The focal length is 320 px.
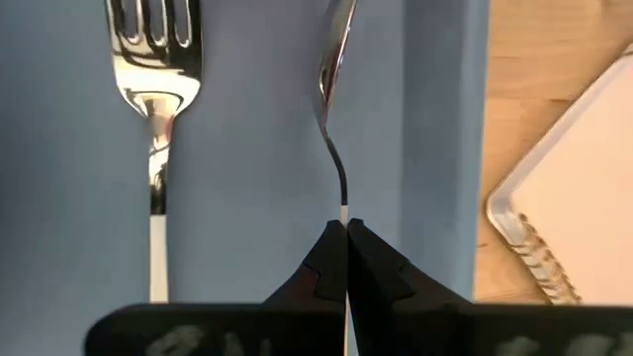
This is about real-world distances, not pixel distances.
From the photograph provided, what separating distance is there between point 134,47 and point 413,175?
4.21 inches

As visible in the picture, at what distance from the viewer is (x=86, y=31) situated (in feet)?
0.31

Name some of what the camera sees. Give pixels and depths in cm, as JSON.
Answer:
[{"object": "spoon", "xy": [333, 73], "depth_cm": 11.5}]

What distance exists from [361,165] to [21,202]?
11.0cm

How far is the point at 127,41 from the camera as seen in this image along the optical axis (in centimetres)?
9.4

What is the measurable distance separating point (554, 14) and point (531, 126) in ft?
0.16

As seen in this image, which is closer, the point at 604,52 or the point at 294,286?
the point at 294,286

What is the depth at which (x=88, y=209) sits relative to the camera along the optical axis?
0.10 meters

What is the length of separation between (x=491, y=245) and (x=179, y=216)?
0.13m

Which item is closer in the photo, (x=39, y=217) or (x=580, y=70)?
(x=39, y=217)

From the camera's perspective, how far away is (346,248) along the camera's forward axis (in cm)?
8.2

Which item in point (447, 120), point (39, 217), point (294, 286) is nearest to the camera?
point (294, 286)

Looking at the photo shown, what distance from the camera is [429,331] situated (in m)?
0.05

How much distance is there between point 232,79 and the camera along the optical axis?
10.7 centimetres

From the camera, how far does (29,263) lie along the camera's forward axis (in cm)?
10.0

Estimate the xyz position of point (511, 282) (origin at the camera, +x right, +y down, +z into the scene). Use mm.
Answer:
(94, 51, 155)

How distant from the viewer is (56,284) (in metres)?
0.10

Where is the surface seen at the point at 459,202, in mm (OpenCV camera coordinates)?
(62, 11, 140)
